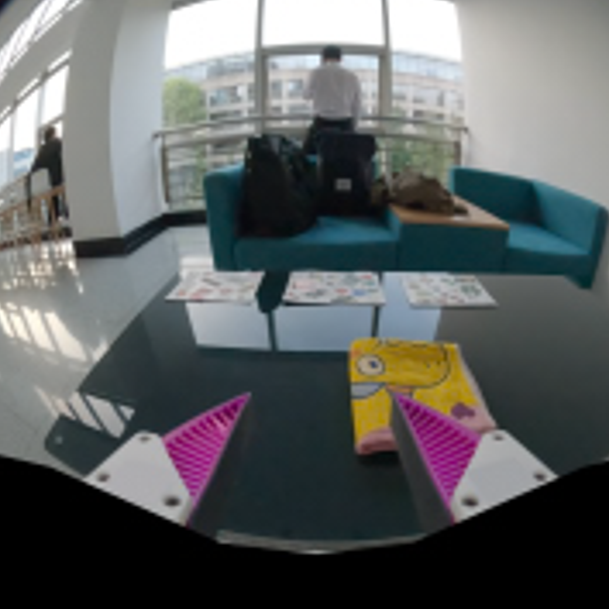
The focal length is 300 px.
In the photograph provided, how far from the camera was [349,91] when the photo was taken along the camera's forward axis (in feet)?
5.430

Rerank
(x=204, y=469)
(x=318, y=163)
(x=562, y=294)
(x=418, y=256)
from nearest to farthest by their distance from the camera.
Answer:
(x=204, y=469) → (x=562, y=294) → (x=418, y=256) → (x=318, y=163)

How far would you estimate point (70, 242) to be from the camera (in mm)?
2778

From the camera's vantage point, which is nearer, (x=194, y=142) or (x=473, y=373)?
(x=473, y=373)

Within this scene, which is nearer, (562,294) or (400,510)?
(400,510)

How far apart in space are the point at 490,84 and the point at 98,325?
3403mm

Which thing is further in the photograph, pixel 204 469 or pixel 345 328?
pixel 345 328

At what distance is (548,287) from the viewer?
2.039ft

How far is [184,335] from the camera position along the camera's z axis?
1.711 ft

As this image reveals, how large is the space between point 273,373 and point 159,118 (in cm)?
336.0

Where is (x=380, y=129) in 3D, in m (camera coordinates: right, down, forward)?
(0.739, -1.723, 2.545)

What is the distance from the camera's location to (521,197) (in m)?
1.392

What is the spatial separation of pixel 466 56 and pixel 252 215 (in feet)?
9.394

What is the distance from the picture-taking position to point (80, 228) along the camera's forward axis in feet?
7.629

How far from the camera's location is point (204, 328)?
53.8 cm

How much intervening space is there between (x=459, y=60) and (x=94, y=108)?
366.0cm

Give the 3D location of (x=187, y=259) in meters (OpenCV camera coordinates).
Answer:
(-0.914, -0.336, 2.208)

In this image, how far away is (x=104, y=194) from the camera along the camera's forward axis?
2.160 meters

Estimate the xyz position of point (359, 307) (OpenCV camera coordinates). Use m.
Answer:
(0.108, 0.007, 0.590)

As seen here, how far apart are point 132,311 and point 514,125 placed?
2896mm

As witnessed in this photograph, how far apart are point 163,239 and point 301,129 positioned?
5.854ft

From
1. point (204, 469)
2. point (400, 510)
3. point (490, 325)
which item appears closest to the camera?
point (204, 469)

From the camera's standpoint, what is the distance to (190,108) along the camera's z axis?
2.589 m
